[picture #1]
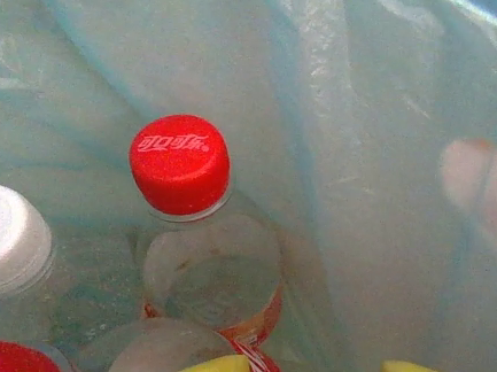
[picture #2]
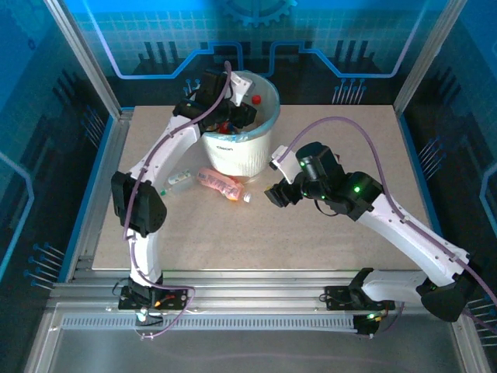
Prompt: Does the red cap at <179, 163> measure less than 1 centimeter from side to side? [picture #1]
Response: No.

